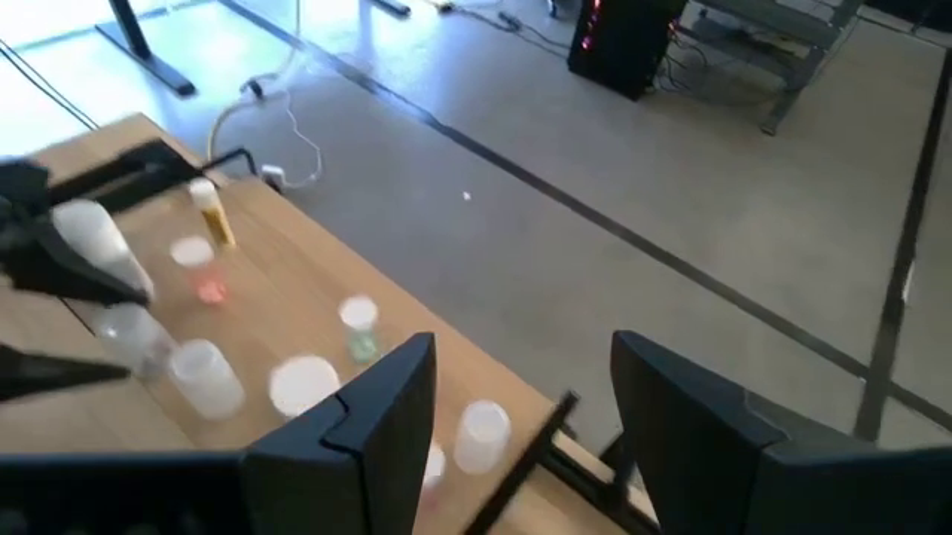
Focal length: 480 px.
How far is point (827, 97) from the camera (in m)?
2.95
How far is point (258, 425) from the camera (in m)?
0.35
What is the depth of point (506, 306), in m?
1.64
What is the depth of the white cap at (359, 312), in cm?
34.1
